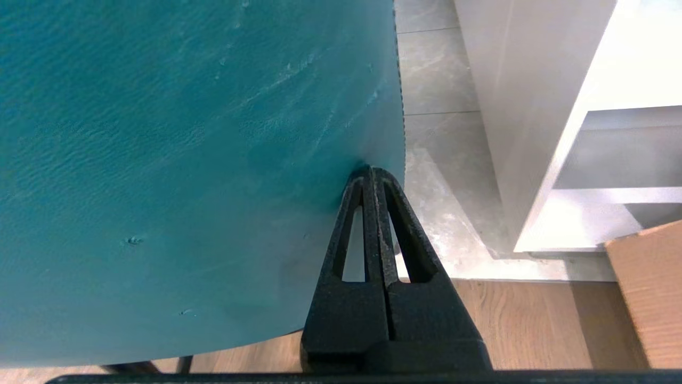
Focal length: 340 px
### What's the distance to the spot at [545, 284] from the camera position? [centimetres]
Approx. 74.2 centimetres.

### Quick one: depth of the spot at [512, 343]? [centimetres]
Approx. 68.0 centimetres.

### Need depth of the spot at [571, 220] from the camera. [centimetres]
Approx. 70.0 centimetres.

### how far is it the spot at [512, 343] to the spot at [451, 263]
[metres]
Approx. 0.205 metres.

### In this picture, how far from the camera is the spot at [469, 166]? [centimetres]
Approx. 99.7 centimetres.

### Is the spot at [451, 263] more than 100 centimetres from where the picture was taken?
No.

